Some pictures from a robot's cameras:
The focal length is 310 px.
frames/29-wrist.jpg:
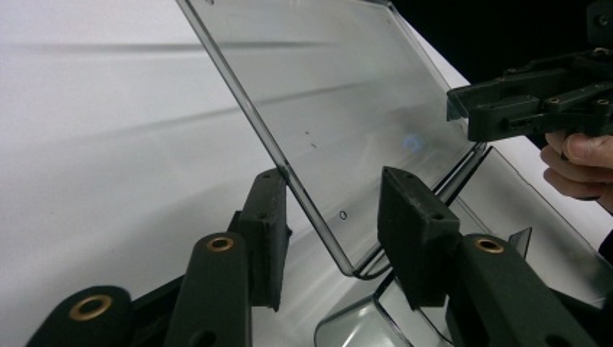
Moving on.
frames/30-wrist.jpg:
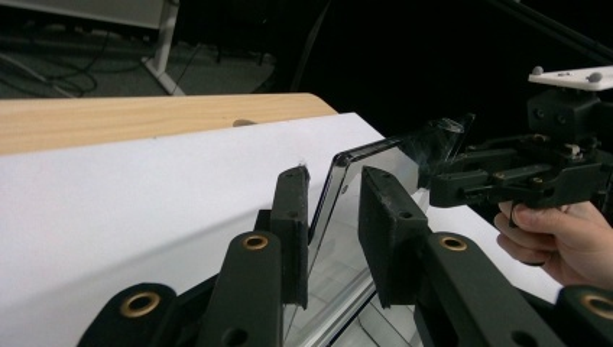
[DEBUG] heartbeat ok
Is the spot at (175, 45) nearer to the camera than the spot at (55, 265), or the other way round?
The spot at (55, 265) sits closer.
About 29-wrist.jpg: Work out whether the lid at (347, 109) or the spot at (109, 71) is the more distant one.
the lid at (347, 109)
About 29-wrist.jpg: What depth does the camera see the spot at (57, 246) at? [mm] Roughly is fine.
Roughly 99 mm.
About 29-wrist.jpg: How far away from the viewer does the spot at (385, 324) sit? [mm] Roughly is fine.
About 129 mm from the camera.
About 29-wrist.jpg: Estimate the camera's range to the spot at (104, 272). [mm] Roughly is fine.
101 mm, roughly.
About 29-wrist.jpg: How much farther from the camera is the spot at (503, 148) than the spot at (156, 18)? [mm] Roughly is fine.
Depth difference is 185 mm.
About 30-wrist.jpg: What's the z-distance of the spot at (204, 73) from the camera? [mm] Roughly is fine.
The depth is 1928 mm.
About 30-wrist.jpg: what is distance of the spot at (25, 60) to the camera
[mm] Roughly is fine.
It's 1316 mm away.
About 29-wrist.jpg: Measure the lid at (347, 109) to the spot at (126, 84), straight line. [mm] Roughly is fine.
The distance is about 147 mm.
